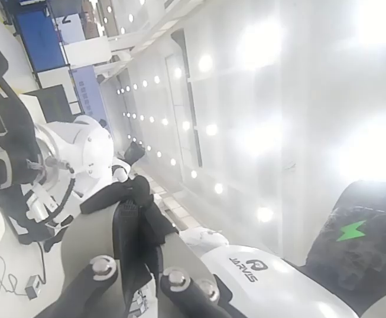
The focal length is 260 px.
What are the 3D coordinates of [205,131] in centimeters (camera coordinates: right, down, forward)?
(21.4, -57.9, 684.2)

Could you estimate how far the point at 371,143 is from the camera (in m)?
4.154

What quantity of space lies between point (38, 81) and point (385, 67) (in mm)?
5945

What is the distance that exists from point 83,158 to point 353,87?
463.6cm

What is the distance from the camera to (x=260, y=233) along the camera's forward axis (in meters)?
5.795

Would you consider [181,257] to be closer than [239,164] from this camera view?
Yes

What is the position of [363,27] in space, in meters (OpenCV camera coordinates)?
(2.065, -1.562, 4.221)

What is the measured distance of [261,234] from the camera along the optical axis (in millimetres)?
5772

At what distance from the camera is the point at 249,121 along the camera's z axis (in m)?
5.756

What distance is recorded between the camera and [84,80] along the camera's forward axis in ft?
21.975

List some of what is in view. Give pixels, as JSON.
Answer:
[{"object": "black zip tie", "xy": [133, 233]}]

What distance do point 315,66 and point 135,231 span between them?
16.643ft

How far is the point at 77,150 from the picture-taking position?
0.328m

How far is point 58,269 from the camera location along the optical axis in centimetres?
284.8

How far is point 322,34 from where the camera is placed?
4.608m

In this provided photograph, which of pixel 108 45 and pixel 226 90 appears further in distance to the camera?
pixel 108 45

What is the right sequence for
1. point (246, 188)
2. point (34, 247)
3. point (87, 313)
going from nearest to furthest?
point (87, 313), point (34, 247), point (246, 188)

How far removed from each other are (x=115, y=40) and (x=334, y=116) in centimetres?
558.5
